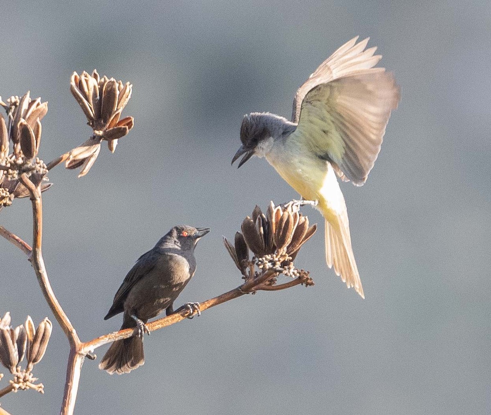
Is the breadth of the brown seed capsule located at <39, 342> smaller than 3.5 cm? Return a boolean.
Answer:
true
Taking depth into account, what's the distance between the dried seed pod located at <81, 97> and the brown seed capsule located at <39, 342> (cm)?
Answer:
Around 24.7 cm, point to point.
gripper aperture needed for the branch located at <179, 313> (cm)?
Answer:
It measures about 1.1 cm.
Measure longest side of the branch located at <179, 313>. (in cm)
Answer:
My estimate is 22.5 cm.
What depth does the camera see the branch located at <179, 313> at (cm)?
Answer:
98.5 cm.
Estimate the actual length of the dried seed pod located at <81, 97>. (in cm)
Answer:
About 5.1 cm.
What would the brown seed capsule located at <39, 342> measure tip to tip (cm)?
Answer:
4.8 cm or so.
